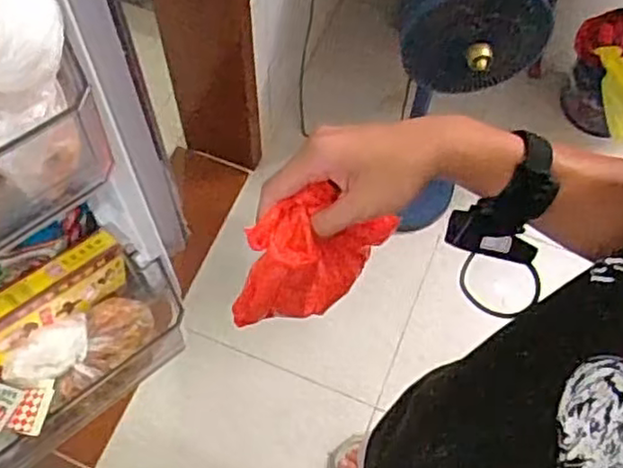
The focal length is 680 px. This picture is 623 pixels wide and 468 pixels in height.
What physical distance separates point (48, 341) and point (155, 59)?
2.28 meters

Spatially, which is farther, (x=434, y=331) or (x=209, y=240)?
(x=209, y=240)

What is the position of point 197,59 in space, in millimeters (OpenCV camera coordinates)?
(-356, -541, 2132)

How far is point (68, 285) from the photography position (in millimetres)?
488

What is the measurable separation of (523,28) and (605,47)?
99.8 cm

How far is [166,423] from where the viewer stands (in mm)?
1732

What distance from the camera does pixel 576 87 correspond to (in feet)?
7.28

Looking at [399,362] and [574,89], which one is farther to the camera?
[574,89]

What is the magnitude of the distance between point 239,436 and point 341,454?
26.7 cm

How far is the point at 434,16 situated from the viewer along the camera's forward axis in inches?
49.08

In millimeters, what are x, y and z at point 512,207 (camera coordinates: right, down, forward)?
(155, -20, 526)

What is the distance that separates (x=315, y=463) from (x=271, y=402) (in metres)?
0.20

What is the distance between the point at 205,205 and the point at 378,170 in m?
1.73

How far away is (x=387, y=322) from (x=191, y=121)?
100.7cm

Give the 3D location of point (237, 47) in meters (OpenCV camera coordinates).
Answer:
(-0.228, -0.575, 2.115)

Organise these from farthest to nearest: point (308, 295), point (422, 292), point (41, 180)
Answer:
point (422, 292) → point (308, 295) → point (41, 180)

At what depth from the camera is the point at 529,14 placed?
4.220ft

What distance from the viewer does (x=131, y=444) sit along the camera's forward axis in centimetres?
169.8

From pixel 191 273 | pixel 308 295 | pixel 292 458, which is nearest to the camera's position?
pixel 308 295

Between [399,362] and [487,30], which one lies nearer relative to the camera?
[487,30]

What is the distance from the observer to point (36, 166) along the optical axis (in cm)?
28.3

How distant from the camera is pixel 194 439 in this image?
1.73 meters

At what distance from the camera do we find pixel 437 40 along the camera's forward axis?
1319mm
